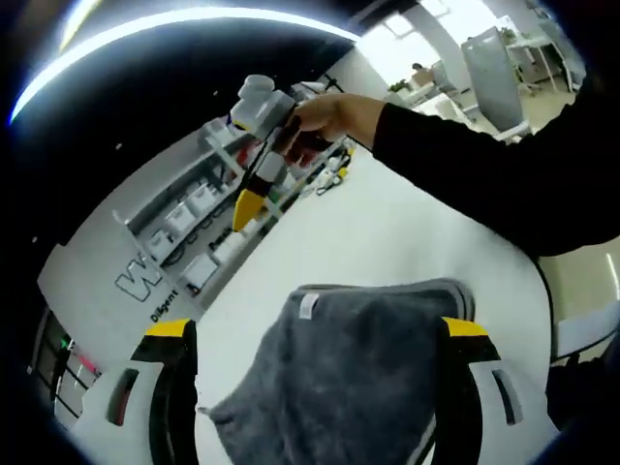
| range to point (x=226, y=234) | 2.78 m |
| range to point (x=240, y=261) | 2.74 m |
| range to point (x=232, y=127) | 2.59 m |
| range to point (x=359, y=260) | 0.39 m |
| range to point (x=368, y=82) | 4.27 m |
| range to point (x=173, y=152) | 2.50 m |
